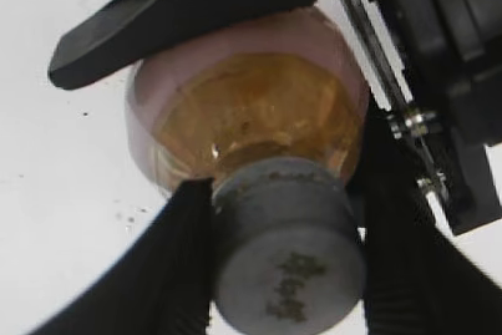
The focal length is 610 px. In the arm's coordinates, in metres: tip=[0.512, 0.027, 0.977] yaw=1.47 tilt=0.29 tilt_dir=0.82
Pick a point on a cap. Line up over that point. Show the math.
Cap: pixel (288, 269)
Going straight down, the gripper lands at: (290, 230)
Error right in the picture ≈ -0.004 m
Error up in the picture ≈ 0.008 m, ignoring height (the point only appears below the landing spot because of the viewpoint)
Picture right, in the arm's axes = (cos(yaw), sin(yaw)) = (cos(1.47), sin(1.47)) = (0.101, 0.995)
Picture up, in the arm's axes = (-sin(yaw), cos(yaw)) = (-0.995, 0.101)
Move = error right * picture right + error up * picture up = -0.004 * (0.101, 0.995) + 0.008 * (-0.995, 0.101) = (-0.008, -0.003) m
Target = tip + move = (0.512, 0.027) + (-0.008, -0.003) = (0.504, 0.024) m
Distance to move = sqrt((-0.008)^2 + (-0.003)^2) = 0.009 m
Lined up to begin with (within 0.02 m)? 0.009 < 0.02, so yes
